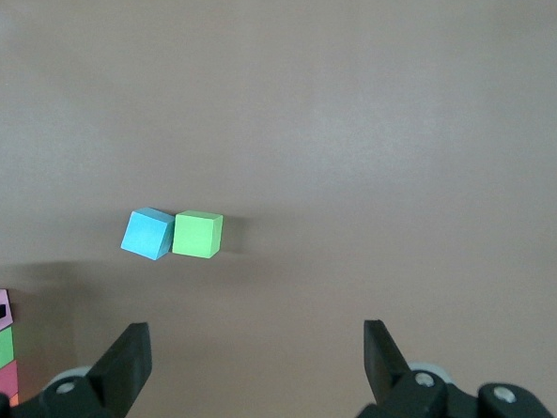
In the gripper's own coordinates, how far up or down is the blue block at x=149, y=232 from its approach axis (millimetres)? down 44 millimetres
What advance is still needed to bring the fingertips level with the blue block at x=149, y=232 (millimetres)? 389 millimetres
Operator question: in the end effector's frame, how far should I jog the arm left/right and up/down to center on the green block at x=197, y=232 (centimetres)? left 11.3 centimetres and down 4.3 centimetres
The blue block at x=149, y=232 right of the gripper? no
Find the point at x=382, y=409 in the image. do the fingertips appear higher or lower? higher
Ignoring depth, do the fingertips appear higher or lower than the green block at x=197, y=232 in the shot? lower
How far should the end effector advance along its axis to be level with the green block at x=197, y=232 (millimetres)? 384 millimetres
